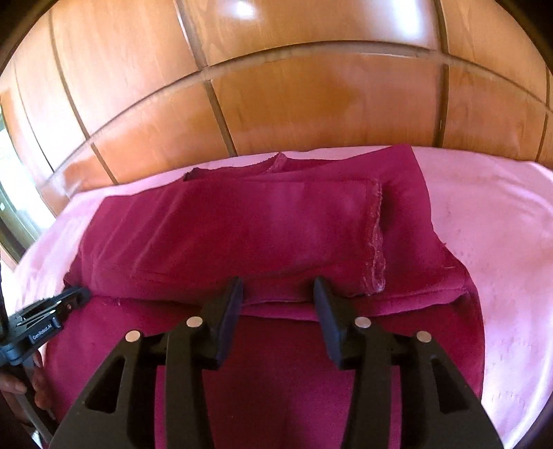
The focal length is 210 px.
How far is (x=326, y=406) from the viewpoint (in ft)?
0.273

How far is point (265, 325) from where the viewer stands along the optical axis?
0.125 meters

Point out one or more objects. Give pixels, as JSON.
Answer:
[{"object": "pink sheet", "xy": [491, 225]}]

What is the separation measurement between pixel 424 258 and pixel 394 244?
24mm

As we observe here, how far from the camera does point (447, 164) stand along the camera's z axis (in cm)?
21.8

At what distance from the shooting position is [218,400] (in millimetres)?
93

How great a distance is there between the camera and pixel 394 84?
0.223 m

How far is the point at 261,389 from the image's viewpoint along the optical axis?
9.6cm

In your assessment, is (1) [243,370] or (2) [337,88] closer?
(1) [243,370]

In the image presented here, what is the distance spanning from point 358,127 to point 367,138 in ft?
0.077

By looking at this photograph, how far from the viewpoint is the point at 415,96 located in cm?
22.6

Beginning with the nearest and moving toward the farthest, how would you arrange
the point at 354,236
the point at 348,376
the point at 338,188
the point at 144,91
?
the point at 348,376 < the point at 354,236 < the point at 338,188 < the point at 144,91

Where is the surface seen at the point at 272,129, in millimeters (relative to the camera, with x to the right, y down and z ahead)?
(-6, -164, 319)

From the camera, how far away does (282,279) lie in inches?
4.78

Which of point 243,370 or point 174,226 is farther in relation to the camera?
point 174,226

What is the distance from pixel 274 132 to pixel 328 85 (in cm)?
11.8

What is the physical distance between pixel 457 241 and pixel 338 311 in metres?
0.144

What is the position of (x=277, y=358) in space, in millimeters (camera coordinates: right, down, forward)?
(1, 74, 109)
